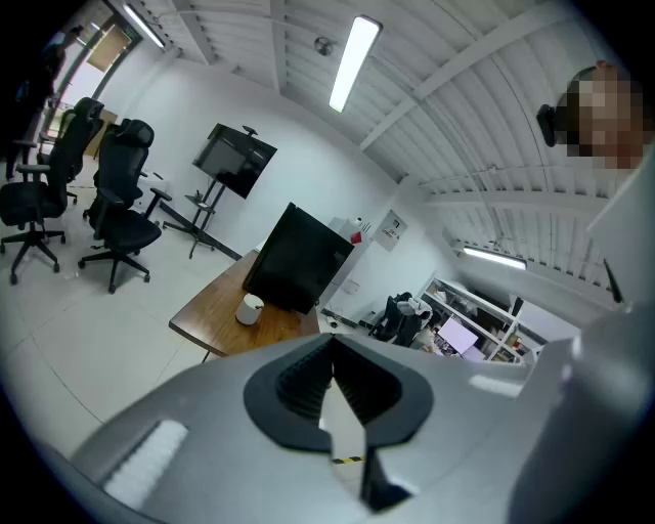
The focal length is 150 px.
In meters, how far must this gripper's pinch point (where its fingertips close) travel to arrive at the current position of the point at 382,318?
2.86

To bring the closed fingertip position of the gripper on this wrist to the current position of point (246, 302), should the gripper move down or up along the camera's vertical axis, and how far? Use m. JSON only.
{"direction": "down", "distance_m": 0.099}

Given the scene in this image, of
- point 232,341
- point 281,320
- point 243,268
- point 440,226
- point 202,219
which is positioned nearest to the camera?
point 232,341

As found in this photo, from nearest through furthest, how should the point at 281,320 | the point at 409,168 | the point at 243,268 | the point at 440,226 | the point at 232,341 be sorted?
1. the point at 232,341
2. the point at 281,320
3. the point at 243,268
4. the point at 409,168
5. the point at 440,226

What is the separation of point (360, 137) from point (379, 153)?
0.41m

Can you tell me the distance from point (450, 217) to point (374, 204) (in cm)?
163.8

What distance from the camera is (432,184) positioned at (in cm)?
212.6

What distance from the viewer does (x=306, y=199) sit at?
2.25 m

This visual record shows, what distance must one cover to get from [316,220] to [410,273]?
9.313 ft

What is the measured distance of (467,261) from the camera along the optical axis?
10.135ft

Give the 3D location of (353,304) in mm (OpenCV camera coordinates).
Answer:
(439, 800, 2694)

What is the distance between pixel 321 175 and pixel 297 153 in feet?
1.70

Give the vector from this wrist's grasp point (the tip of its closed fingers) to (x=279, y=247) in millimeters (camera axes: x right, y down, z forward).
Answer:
(-232, -112, 575)

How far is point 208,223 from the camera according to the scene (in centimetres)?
204.3

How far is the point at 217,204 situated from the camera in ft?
6.58

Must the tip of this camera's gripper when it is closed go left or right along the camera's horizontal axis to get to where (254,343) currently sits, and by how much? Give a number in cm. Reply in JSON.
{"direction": "left", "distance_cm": 27.0}

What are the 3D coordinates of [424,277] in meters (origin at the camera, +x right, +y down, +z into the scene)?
(2.077, 0.392, 3.064)

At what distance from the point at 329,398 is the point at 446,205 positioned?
3.02m

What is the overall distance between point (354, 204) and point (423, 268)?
2.00 meters

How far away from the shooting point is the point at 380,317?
9.794 ft

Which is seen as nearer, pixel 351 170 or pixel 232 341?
pixel 232 341

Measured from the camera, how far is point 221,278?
651 millimetres

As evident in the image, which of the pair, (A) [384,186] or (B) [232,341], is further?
(A) [384,186]

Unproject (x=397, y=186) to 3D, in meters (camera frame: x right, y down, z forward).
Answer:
(1.217, -1.305, 2.473)

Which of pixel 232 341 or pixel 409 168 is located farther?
pixel 409 168

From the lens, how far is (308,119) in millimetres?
1941

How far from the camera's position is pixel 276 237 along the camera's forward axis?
67.1cm
